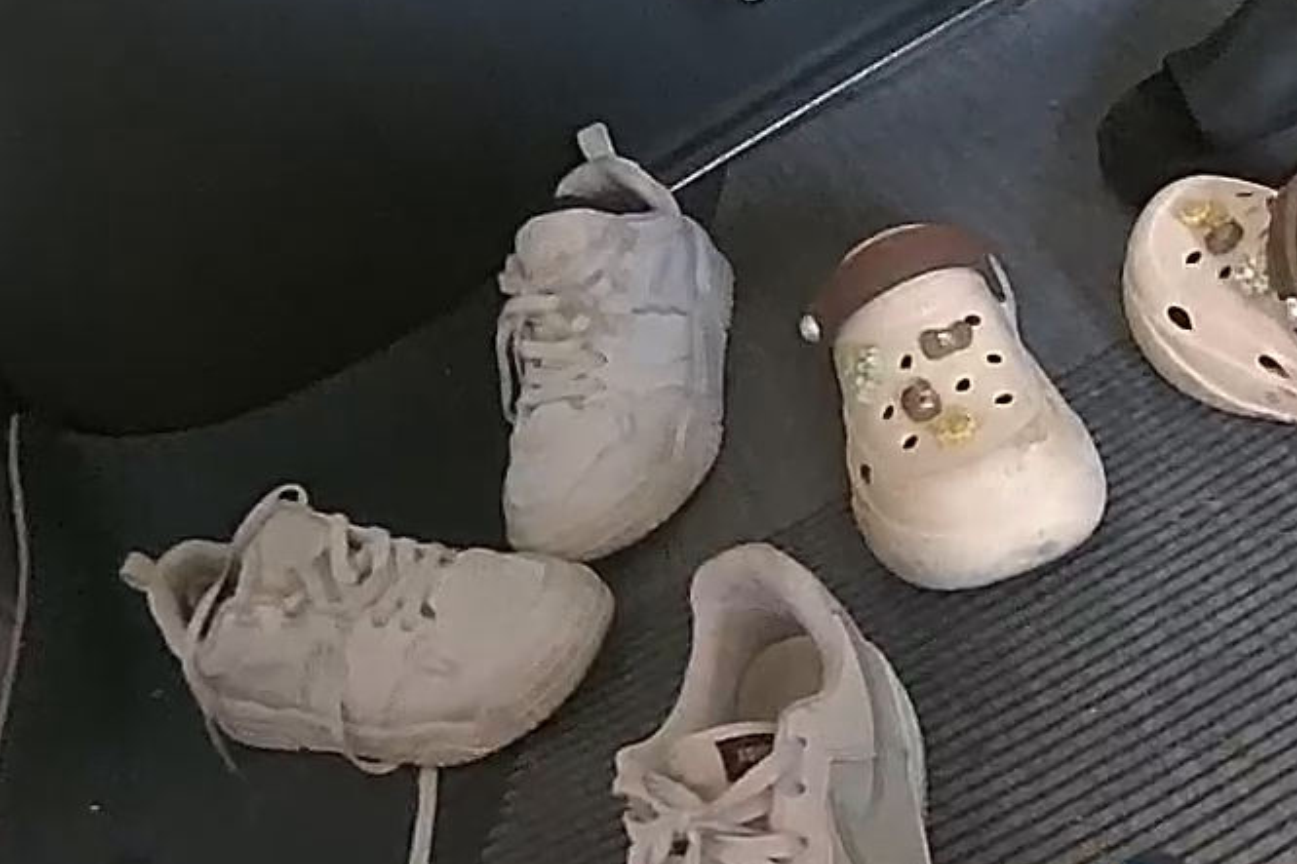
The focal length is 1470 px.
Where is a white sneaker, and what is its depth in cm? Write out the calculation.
Location: (619, 307)
Endpoints: (497, 335), (723, 352)
Span in the image = sqrt((723 - 497)^2 + (352 - 335)^2) = 227 px
Actual span ≈ 12.0 cm
Distance = focal length * actual span / span in the image = 1470 * 12.0 / 227 = 77.7 cm
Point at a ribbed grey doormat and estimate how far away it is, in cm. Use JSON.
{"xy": [1280, 625], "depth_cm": 55.4}
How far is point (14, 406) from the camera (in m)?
1.02
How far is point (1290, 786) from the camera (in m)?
0.51
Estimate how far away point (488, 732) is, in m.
0.67
